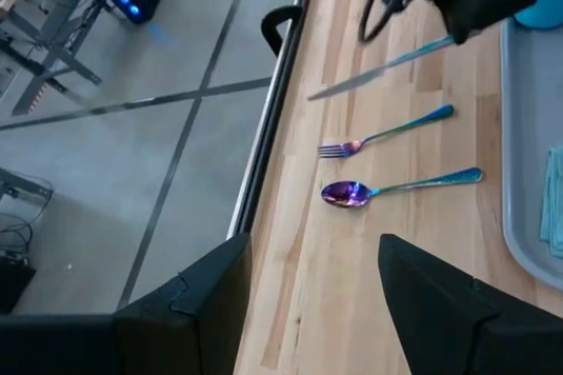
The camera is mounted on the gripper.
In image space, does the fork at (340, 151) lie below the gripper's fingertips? no
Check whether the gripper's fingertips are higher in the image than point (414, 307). yes
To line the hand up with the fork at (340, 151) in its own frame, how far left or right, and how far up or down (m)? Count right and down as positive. [0.067, 0.066]
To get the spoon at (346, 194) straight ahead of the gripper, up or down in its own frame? down
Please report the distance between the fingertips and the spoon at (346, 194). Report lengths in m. 0.371
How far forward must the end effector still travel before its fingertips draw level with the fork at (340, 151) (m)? 0.423
